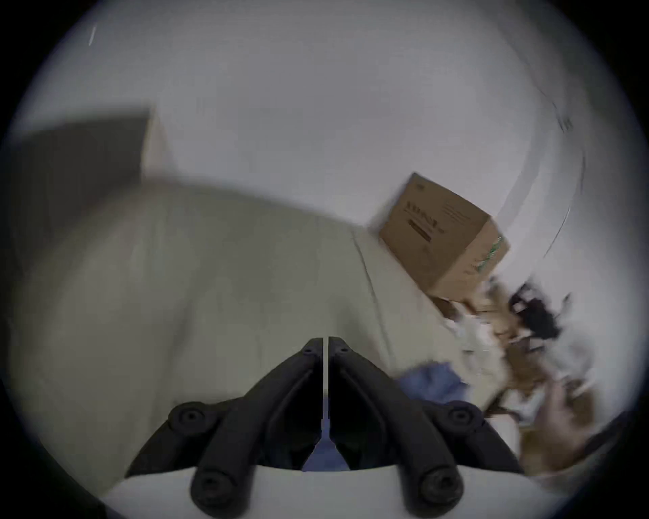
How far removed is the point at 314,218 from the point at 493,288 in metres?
1.673

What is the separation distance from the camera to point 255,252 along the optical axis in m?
0.512

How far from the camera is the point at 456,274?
82.3 cm

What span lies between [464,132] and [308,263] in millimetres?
1385

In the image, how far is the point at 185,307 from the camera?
0.287m

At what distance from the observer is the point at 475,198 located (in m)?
1.248

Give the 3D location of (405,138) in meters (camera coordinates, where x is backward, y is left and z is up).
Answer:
(-0.902, -0.461, 0.701)

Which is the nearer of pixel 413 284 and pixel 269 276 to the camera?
pixel 269 276

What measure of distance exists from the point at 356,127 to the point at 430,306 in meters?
0.945

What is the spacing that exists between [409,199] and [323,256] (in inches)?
30.86

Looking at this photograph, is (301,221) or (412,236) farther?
(412,236)

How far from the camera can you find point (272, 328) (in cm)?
35.1

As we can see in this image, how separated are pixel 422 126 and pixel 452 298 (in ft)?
3.414

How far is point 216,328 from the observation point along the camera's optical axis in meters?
0.292

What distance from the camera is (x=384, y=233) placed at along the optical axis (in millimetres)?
1242

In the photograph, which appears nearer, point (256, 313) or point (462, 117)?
point (256, 313)

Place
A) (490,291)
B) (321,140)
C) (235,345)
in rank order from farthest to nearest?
(490,291) → (321,140) → (235,345)

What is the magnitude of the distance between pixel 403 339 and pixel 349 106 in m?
1.034

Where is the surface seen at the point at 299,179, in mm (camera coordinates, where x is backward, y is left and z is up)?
(-953, 133, 427)

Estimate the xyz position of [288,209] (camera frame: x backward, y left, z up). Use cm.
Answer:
(-86.4, 16.8, 23.8)

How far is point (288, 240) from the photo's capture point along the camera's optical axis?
64.0 centimetres

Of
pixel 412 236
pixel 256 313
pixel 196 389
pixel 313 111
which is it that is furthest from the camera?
pixel 412 236

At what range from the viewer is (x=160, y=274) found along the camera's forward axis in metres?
0.303
